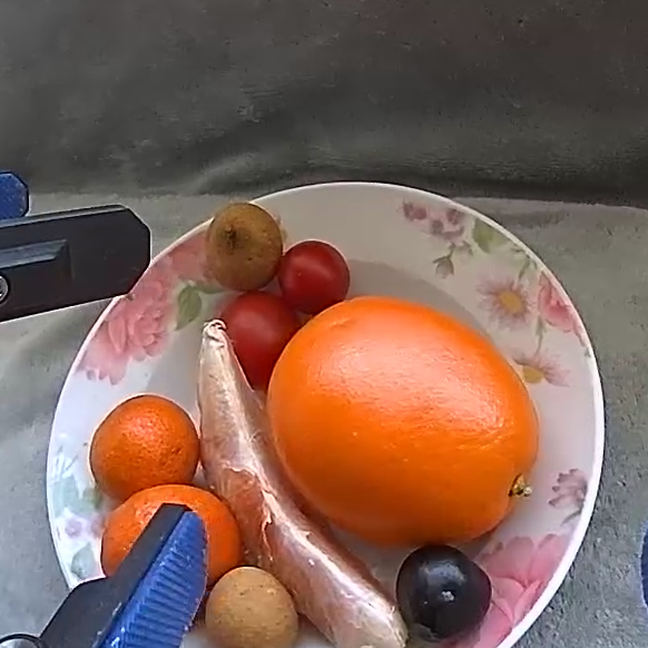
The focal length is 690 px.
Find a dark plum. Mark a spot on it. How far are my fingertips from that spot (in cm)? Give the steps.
Where the fingertips would meet: pixel (424, 526), depth ≈ 12.9 cm
Dark plum: pixel (444, 590), depth ≈ 15.8 cm
Ahead = object depth - fingertip depth = 15.8 - 12.9 = 2.9 cm
Right of the fingertips ≈ 0.5 cm
Down from the fingertips ≈ 2.5 cm
Distance = sqrt(ahead^2 + right^2 + down^2) = sqrt(2.9^2 + 0.5^2 + 2.5^2) = 3.9 cm
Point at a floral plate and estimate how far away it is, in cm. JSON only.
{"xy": [561, 349], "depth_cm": 20.0}
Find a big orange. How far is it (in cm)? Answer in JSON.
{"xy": [405, 421], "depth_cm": 16.1}
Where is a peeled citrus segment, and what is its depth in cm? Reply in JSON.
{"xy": [283, 504], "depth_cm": 17.9}
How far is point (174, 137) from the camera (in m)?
0.305
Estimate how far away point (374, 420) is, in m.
0.163
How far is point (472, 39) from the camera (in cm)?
22.6
